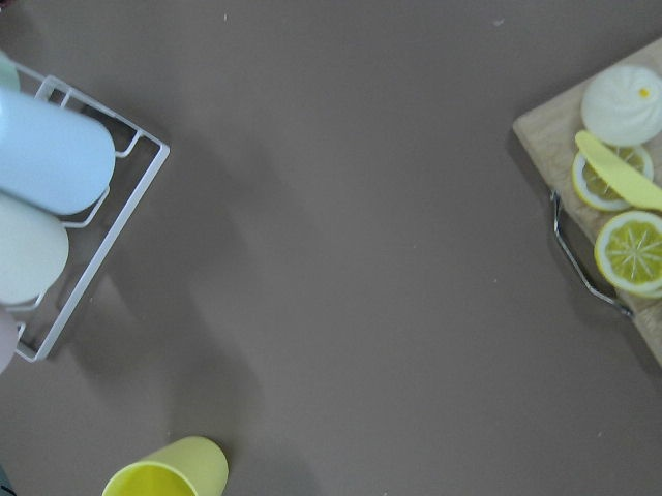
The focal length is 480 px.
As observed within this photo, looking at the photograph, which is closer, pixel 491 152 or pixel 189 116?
pixel 491 152

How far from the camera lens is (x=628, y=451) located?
0.368m

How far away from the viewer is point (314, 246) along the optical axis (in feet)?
1.329

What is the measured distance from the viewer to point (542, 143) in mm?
369

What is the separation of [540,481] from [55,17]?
582 millimetres

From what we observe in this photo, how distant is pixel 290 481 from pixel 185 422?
0.102 m

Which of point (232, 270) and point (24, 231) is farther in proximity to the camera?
point (232, 270)

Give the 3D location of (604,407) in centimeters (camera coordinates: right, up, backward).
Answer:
(21.1, -12.2, -37.1)

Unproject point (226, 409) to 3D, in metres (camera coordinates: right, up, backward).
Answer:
(-0.090, -0.135, -0.409)

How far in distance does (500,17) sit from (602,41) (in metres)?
0.083

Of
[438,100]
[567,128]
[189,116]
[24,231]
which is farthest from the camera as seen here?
[189,116]

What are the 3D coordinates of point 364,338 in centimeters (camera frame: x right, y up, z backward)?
(2.7, -7.2, -39.7)

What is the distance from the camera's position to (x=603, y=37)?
15.07 inches

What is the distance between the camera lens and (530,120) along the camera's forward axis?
1.217 ft

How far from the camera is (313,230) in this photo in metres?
0.406

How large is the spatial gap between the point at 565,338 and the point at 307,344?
0.205 m

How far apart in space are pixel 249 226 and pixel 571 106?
273 mm

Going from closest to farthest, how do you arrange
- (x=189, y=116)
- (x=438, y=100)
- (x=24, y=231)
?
(x=24, y=231)
(x=438, y=100)
(x=189, y=116)

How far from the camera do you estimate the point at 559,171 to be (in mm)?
367

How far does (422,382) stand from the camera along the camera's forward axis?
0.389 metres

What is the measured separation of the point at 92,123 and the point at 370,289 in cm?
24.1

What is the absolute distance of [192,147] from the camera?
0.422 metres

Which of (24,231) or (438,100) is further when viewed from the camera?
(438,100)
